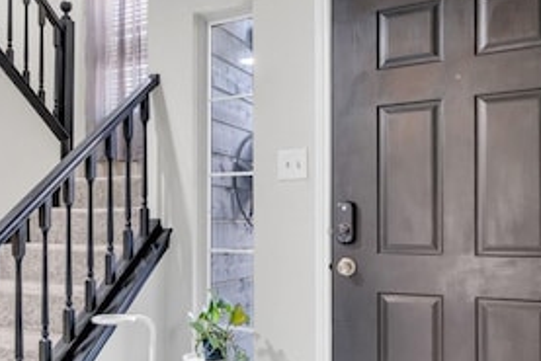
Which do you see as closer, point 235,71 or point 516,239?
point 516,239

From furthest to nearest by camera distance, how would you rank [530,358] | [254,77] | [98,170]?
1. [98,170]
2. [254,77]
3. [530,358]

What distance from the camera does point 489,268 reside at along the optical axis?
213cm

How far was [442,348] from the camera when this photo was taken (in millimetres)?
2172

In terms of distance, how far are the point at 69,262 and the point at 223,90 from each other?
1071 mm

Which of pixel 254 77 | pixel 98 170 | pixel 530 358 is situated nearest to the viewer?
pixel 530 358

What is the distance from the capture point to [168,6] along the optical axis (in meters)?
2.67

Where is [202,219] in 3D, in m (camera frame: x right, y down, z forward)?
(-0.30, 0.17, 2.58)

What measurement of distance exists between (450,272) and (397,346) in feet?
1.05

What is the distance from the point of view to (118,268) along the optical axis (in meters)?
2.36

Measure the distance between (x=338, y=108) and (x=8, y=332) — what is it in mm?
1664

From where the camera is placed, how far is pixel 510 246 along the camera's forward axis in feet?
6.95

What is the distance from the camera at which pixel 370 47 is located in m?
2.33

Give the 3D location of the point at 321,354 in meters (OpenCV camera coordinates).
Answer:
(0.18, 0.66, 2.32)

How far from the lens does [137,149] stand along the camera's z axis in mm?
3473

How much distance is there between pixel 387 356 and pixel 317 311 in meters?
0.29

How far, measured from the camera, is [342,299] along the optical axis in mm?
2309

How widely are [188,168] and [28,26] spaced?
174cm

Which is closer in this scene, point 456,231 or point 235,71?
point 456,231

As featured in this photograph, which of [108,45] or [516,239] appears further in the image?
[108,45]

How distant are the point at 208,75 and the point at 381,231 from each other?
100 centimetres

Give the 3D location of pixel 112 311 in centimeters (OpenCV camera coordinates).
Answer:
(-60, 50, 223)

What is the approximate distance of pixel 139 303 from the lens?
2.38 m
